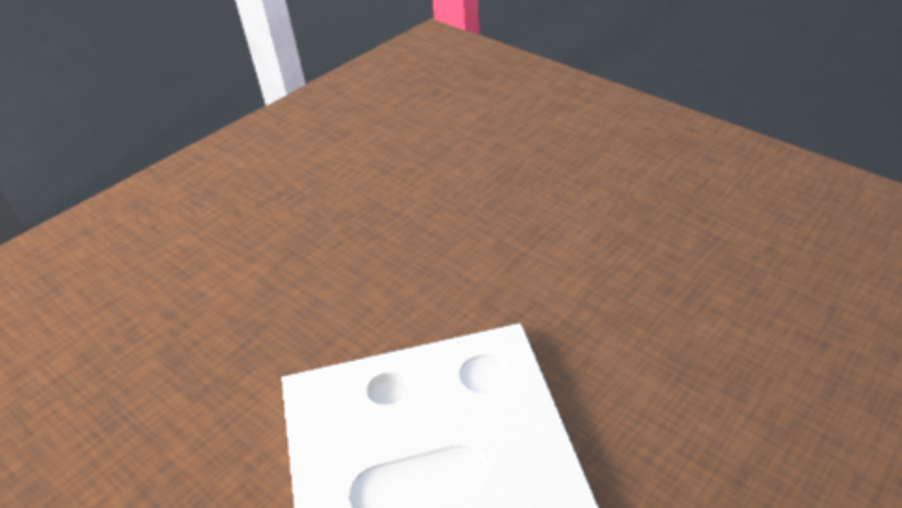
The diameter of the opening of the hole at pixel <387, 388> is 0.8 in.
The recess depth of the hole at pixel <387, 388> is 0.3 in.
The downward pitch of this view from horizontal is 41 degrees.
